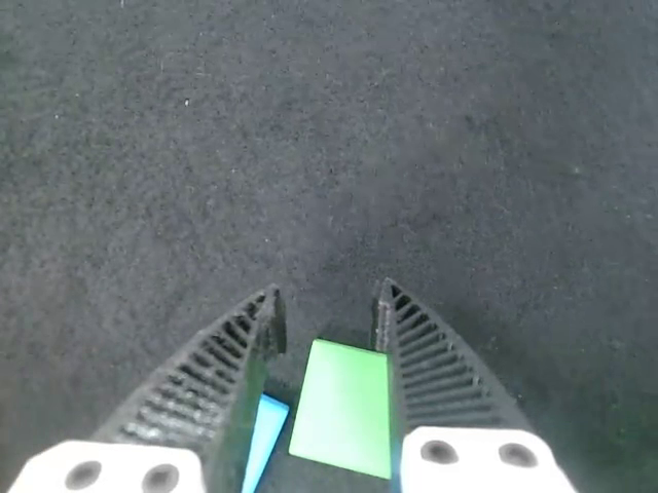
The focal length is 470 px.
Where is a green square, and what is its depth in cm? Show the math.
Position in the image: (344, 410)
Endpoints: (337, 467), (364, 351)
Apparent size = sqrt((364 - 337)^2 + (467 - 351)^2) = 119 px
True size ≈ 3.5 cm
Distance = focal length * true size / apparent size = 470 * 3.5 / 119 = 13.8 cm
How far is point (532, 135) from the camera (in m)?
0.16
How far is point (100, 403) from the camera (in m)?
0.16
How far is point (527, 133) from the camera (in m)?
0.16
